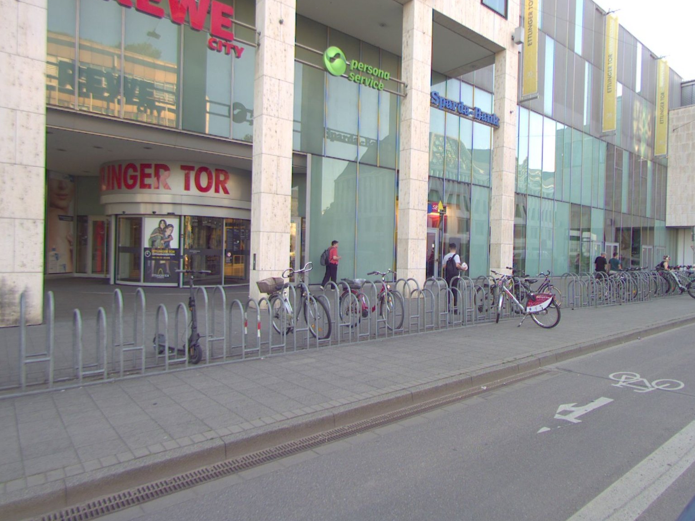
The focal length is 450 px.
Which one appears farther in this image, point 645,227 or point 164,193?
point 645,227

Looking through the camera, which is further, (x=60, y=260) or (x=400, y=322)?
(x=60, y=260)

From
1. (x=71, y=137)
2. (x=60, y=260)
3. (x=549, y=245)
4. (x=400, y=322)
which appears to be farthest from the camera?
(x=549, y=245)

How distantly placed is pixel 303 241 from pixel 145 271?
5.49m

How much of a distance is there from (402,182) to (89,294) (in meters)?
9.49

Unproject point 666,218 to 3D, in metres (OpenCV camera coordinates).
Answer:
(27.71, -3.52, 38.13)

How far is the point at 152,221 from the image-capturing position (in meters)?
15.6

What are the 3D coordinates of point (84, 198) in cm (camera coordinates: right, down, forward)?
(-1110, -253, 1944)

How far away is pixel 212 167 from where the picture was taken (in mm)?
15535

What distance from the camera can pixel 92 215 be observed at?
19353 millimetres

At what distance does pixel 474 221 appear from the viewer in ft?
69.7

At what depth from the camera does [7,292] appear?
315 inches

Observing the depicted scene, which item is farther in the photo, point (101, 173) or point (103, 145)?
point (101, 173)

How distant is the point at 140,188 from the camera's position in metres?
15.2

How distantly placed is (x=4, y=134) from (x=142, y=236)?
25.9 ft

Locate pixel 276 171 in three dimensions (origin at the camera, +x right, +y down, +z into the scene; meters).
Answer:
(-1.74, -2.10, 11.09)

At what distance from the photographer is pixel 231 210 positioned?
53.5ft

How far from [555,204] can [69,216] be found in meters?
24.7

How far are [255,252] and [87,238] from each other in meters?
12.0

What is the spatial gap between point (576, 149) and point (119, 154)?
987 inches

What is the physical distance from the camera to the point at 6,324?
8.02 meters

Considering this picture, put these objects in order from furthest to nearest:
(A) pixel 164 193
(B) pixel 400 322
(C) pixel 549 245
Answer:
(C) pixel 549 245 → (A) pixel 164 193 → (B) pixel 400 322

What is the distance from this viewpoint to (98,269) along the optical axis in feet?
68.0
